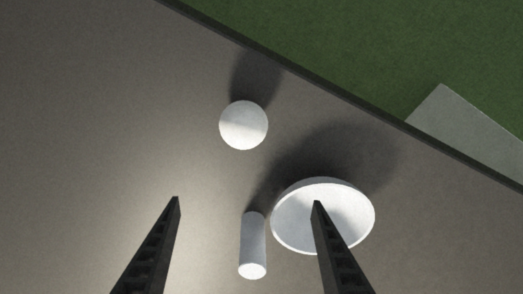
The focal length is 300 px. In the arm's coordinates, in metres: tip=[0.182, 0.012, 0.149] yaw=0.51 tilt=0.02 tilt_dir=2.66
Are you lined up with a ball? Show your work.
Ball: at (243, 124)
Spot straight below the gripper: (248, 124)
Offset right in the picture ≈ -0.004 m
Offset up in the picture ≈ 0.000 m
Picture right, in the arm's axes = (cos(yaw), sin(yaw)) = (cos(0.51), sin(0.51)) = (0.873, 0.488)
Picture up, in the arm's axes = (-sin(yaw), cos(yaw)) = (-0.488, 0.873)
Move = offset right × picture right + offset up × picture up = -0.004 × (0.873, 0.488) + 0.000 × (-0.488, 0.873) = (-0.003, -0.002) m
New position = tip + move = (0.182, 0.012) + (-0.003, -0.002) = (0.179, 0.010) m
Length of the move = √((-0.003)² + (-0.002)²) = 0.004 m
Lined up (within 0.02 m)? 0.004 < 0.02, so yes
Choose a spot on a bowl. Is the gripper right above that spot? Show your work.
Bowl: at (335, 202)
Spot straight below the gripper: (248, 124)
Offset right in the picture ≈ 0.089 m
Offset up in the picture ≈ -0.108 m
Picture right, in the arm's axes = (cos(yaw), sin(yaw)) = (cos(0.51), sin(0.51)) = (0.873, 0.488)
Picture up, in the arm's axes = (-sin(yaw), cos(yaw)) = (-0.488, 0.873)
Move = offset right × picture right + offset up × picture up = 0.089 × (0.873, 0.488) + (-0.108) × (-0.488, 0.873) = (0.130, -0.051) m
New position = tip + move = (0.182, 0.012) + (0.130, -0.051) = (0.312, -0.039) m
Length of the move = √(0.130² + (-0.051)²) = 0.140 m
Lined up (within 0.02 m)? 0.140 ≥ 0.02, so no
